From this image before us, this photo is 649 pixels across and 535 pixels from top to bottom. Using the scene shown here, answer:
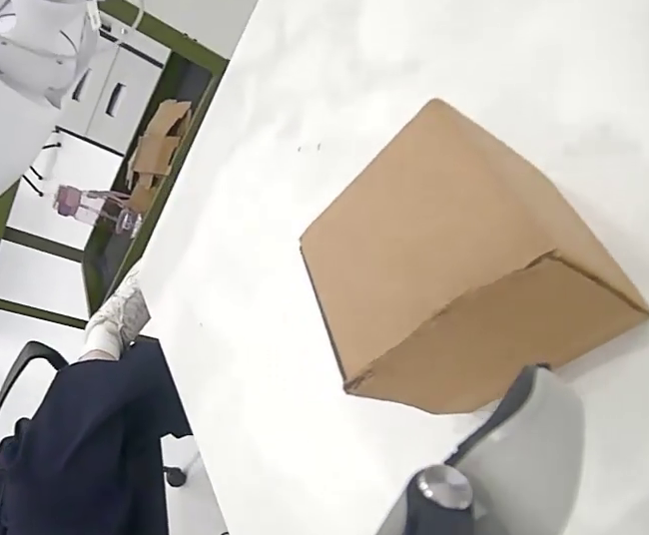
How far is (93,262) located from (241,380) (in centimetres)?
90.7

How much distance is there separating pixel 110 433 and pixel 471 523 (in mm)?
557

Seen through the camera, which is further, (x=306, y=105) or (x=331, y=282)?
(x=306, y=105)

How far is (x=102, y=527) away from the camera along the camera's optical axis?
52.5 centimetres

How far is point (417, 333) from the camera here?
0.573 feet

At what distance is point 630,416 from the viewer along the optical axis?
0.195 meters

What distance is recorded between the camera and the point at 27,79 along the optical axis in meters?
0.374

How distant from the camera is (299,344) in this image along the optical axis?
334 millimetres

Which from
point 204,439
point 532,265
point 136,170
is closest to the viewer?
point 532,265

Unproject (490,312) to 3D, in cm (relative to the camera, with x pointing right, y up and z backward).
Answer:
(5.3, -1.6, -17.2)

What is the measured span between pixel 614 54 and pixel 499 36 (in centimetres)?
6.4

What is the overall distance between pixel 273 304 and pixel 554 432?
28.9 cm

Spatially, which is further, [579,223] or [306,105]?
[306,105]

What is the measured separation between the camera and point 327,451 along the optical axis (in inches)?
11.39

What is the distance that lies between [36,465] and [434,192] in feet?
1.768

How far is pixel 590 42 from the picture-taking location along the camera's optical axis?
0.254 m

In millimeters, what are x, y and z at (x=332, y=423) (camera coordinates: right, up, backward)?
(5, -96, -294)

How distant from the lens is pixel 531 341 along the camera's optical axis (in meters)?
0.193

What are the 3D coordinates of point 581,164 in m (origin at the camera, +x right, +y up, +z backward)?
(0.107, 0.043, -0.240)

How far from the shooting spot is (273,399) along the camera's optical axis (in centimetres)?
33.8

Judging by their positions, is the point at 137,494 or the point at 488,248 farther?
the point at 137,494

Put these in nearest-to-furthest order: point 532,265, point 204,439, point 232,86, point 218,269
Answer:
point 532,265 → point 204,439 → point 218,269 → point 232,86

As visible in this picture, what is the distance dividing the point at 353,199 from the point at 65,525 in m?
0.548
